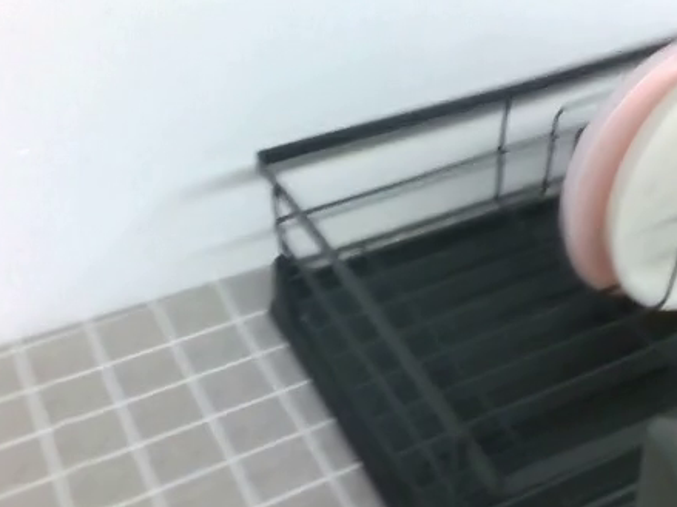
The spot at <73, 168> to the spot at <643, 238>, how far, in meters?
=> 0.364m
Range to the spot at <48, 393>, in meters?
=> 0.623m
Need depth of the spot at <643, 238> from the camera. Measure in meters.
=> 0.590m
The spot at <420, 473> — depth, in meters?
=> 0.543m
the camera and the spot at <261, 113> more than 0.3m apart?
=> yes
